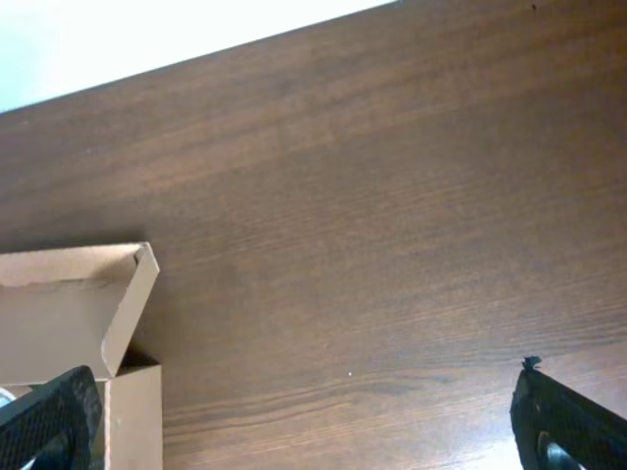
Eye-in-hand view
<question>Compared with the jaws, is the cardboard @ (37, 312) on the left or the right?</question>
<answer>left</answer>
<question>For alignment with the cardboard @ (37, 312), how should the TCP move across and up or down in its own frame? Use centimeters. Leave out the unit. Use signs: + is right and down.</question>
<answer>[-27.5, 17.9]</answer>
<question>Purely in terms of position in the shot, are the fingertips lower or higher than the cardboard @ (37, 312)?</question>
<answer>lower</answer>
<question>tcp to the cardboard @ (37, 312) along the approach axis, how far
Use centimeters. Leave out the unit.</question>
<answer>28.0</answer>
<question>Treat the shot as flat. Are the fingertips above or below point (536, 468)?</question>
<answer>above</answer>
